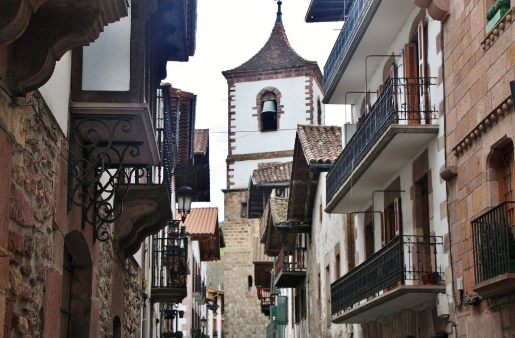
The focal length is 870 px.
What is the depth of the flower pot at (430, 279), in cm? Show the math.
Endpoints: (422, 278), (438, 278)
Actual size ≈ 23.2 cm
Size in pixels = 438 − 422 = 16 px
Depth = focal length × actual size ÷ size in pixels = 870 × 23.2 ÷ 16 = 1261.5 cm
